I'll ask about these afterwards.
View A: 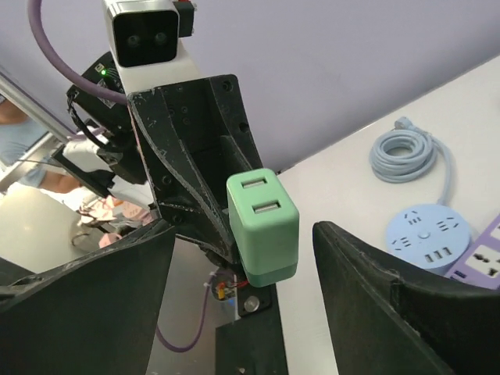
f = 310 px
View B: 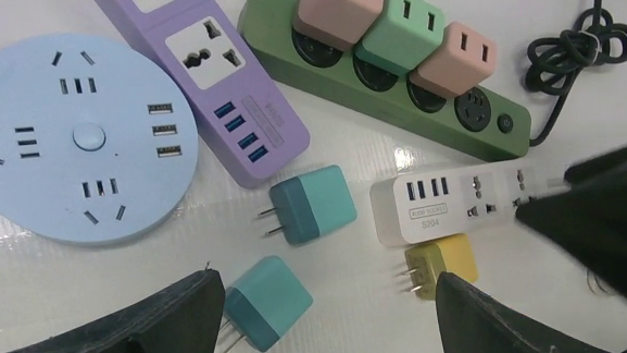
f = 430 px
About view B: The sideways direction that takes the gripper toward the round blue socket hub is left.
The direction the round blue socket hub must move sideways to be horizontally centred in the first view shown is left.
